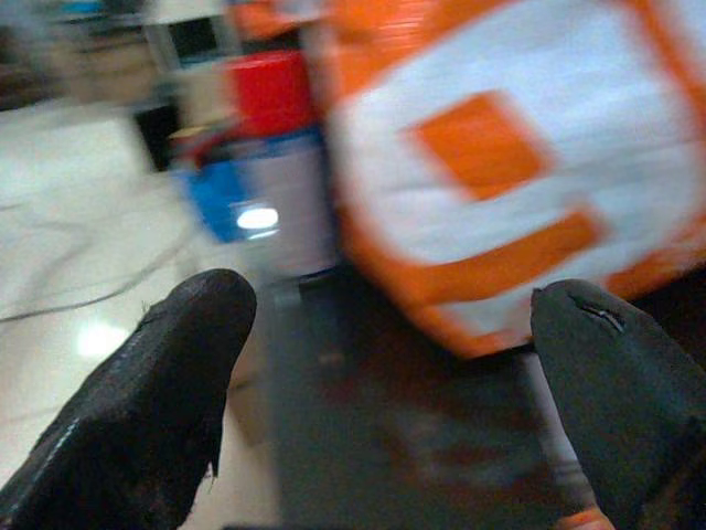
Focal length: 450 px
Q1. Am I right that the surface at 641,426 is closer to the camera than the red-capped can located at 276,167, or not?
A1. Yes

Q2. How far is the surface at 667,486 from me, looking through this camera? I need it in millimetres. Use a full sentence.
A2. In camera coordinates, the surface at 667,486 has a depth of 61 millimetres.

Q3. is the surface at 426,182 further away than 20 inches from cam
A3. No

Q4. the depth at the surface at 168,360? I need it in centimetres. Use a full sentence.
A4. The surface at 168,360 appears at a camera distance of 6.7 centimetres.

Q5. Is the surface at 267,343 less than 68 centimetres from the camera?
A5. Yes

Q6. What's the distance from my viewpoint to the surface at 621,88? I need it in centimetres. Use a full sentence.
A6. The camera sees the surface at 621,88 at a depth of 23.4 centimetres.

